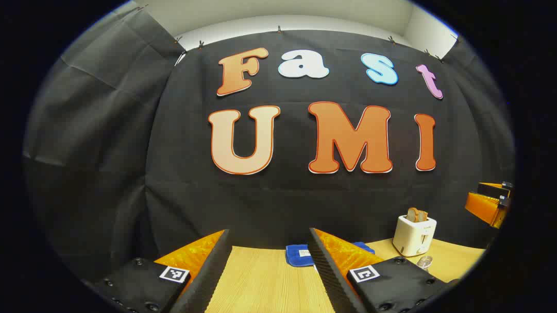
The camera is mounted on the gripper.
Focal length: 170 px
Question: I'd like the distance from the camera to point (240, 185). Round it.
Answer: 65 cm

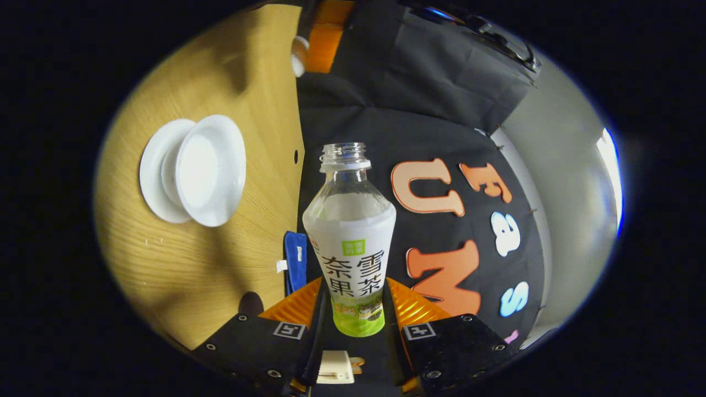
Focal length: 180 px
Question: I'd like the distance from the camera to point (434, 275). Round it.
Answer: 47 cm

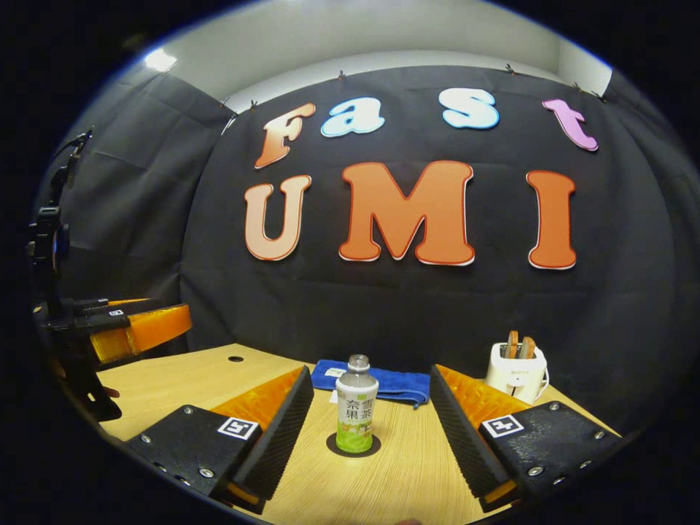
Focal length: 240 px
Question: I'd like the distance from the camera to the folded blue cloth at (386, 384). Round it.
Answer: 44 cm

